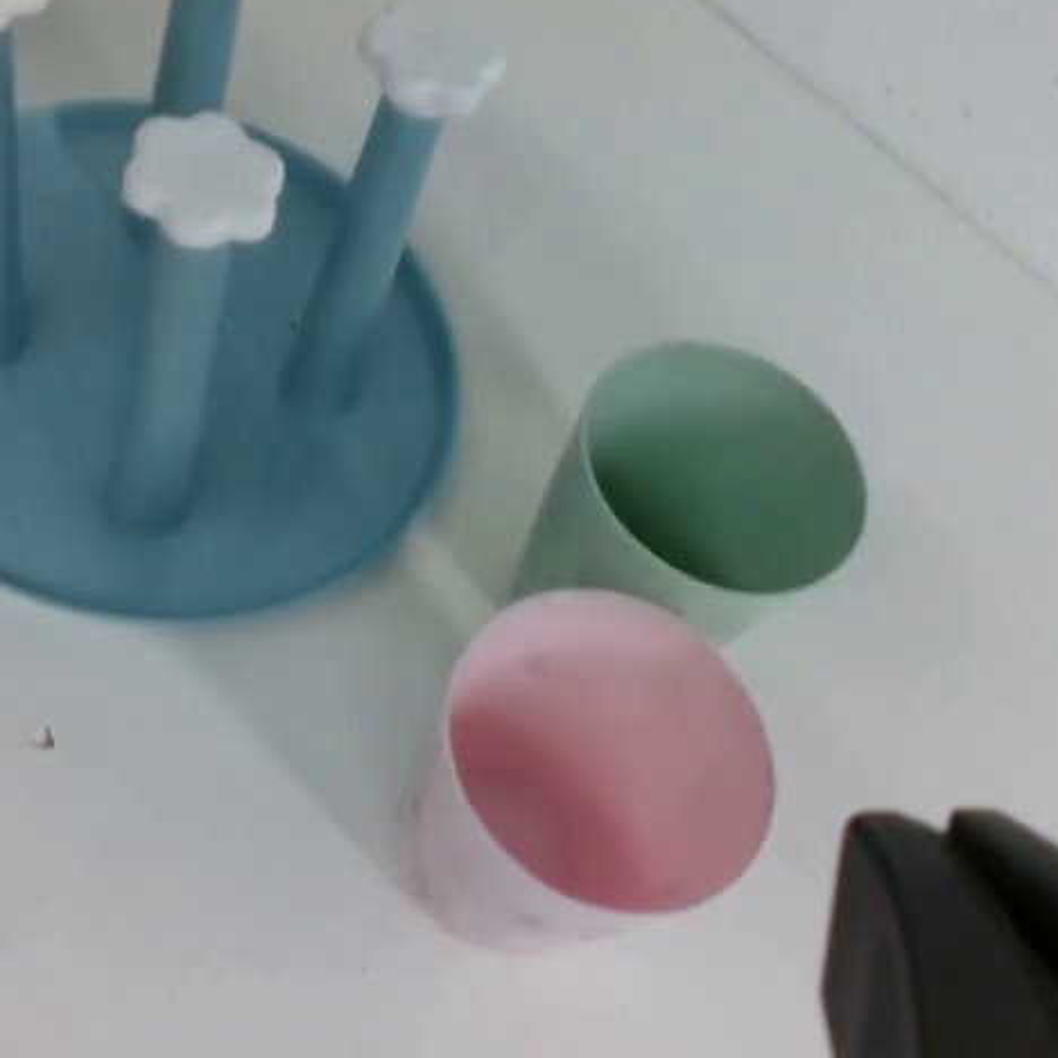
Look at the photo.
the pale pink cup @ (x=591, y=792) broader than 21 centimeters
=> nope
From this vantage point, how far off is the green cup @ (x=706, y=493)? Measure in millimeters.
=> The distance between the lens and the green cup @ (x=706, y=493) is 399 millimeters.
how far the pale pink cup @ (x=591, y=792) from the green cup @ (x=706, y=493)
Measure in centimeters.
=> Straight-line distance, the pale pink cup @ (x=591, y=792) to the green cup @ (x=706, y=493): 9.4 centimeters.
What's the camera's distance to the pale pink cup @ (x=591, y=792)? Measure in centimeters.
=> In camera coordinates, the pale pink cup @ (x=591, y=792) has a depth of 37.0 centimeters.
